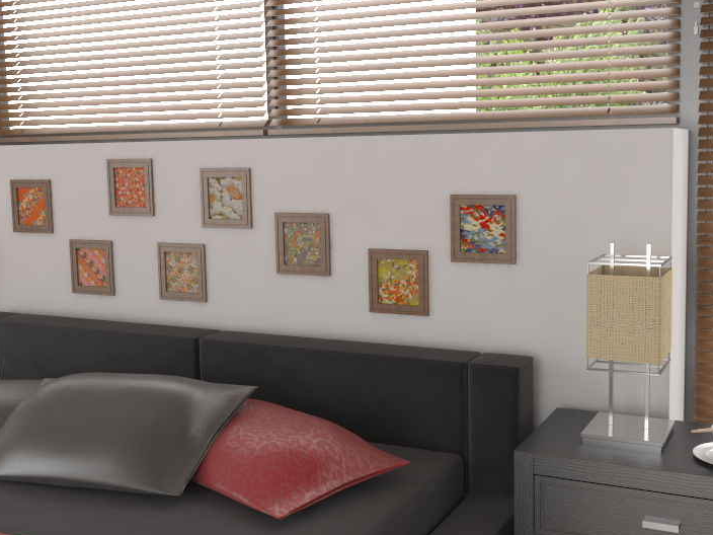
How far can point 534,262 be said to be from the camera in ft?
8.38

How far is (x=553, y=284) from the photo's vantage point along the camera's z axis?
8.32 ft

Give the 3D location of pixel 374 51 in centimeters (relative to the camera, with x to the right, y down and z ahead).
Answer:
(6, -74, 308)

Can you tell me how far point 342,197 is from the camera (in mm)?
2817

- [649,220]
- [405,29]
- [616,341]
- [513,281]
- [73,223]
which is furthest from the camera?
[73,223]

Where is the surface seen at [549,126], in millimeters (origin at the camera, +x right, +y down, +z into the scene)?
(597, -437, 2746)

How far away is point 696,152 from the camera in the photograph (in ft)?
8.53

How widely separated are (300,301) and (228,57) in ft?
3.22

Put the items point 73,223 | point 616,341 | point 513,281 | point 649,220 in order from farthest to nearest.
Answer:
point 73,223, point 513,281, point 649,220, point 616,341

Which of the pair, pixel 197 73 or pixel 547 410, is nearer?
pixel 547 410

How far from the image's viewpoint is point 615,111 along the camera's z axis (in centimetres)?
266

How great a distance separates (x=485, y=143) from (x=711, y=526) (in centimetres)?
118

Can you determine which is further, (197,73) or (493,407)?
(197,73)

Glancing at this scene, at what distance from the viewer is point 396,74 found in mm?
2990

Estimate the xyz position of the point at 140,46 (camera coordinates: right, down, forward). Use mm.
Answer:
(-825, -847, 3453)

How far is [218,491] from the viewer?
2205mm

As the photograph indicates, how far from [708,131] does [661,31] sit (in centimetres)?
34

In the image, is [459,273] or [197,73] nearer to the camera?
[459,273]

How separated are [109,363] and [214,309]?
0.40m

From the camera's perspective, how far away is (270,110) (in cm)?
327

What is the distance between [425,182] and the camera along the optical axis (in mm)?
2681

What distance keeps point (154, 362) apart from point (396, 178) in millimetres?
1022

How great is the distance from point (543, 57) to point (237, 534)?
5.45 ft
